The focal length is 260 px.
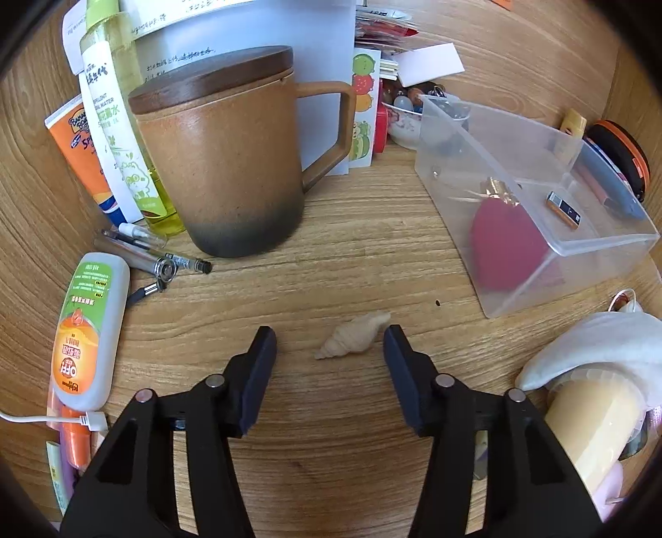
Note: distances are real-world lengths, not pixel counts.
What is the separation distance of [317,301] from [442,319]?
0.233ft

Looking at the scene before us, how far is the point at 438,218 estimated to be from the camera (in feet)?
0.580

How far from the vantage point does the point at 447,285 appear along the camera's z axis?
0.144 m

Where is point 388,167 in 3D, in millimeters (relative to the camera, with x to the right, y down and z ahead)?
(53, -92, 214)

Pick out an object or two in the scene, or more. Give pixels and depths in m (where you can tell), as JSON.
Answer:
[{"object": "small black USB stick", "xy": [563, 209]}, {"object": "dark wooden lid", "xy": [214, 77], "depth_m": 0.067}, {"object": "orange sunscreen tube", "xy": [83, 149]}, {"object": "counter", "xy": [352, 232], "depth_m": 0.168}, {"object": "small cream spiral seashell", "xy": [353, 336], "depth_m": 0.124}, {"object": "clear plastic storage bin", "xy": [534, 244]}]

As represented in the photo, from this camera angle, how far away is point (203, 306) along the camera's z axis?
137 millimetres

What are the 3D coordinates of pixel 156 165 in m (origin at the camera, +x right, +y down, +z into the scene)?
(-0.088, -0.053, 0.100)

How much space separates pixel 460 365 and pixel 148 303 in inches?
7.58

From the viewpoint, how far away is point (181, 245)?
0.536 feet

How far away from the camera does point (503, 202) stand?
96mm

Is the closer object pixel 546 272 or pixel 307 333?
pixel 546 272

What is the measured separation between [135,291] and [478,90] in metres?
0.428

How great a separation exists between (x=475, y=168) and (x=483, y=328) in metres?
0.090

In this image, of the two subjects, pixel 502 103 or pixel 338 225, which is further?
pixel 502 103

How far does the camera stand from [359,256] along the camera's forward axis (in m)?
0.157

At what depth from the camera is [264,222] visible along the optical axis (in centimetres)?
13.7

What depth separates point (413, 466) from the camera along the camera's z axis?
0.087 meters
